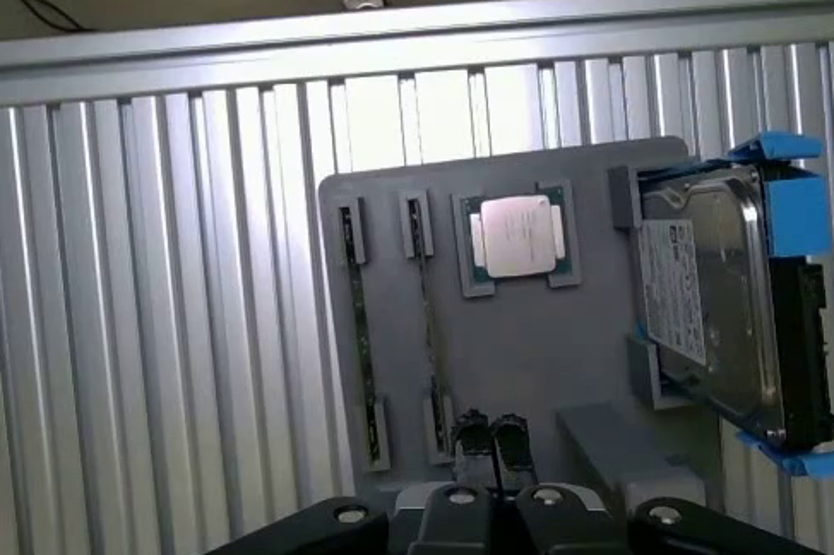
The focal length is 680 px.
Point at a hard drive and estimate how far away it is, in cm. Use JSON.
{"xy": [735, 314], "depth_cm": 24.9}
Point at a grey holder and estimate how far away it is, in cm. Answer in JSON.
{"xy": [574, 345], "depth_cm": 37.6}
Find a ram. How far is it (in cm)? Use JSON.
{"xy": [363, 338], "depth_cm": 36.9}
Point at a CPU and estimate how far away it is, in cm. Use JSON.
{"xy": [514, 240], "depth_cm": 36.2}
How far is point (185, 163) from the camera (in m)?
0.378
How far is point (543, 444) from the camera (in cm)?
37.5
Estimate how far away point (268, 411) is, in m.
0.379
